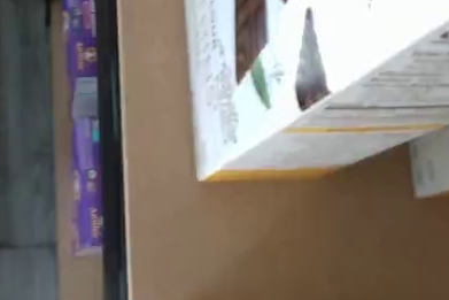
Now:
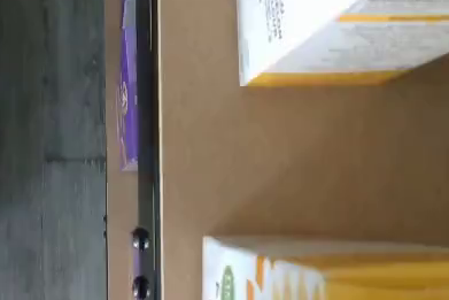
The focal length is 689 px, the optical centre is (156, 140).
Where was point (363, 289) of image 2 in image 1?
out of view
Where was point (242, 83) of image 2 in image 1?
[200, 178]
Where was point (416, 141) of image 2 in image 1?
[355, 227]
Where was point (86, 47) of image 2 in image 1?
[36, 135]
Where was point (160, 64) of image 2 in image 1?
[125, 163]
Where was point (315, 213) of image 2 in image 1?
[270, 296]
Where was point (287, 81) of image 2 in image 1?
[240, 176]
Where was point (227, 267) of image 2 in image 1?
out of view
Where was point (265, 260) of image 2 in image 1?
out of view
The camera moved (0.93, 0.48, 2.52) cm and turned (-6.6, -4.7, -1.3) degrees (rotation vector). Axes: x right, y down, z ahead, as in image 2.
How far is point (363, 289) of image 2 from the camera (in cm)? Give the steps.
Match in image 1: out of view, so can't triangulate
Depth by eye ≈ 11.3 cm
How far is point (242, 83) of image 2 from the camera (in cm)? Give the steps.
Match in image 1: (200, 178)
Lens distortion: small
Without the rotation = (200, 178) rotated by (6.6, 4.7, 1.3) degrees = (257, 100)
Disparity in y = 100 - 83 = 17 px
Pixels from centre = 100 - 140 = -40 px
Depth = (focal length · move down - pixels from centre · move ahead) / disparity = (689 · 0.48 - (-40) · 2.52) / 17 = (330.72 - (-100.8)) / 17 = 431.52 / 17 = 25.4 cm
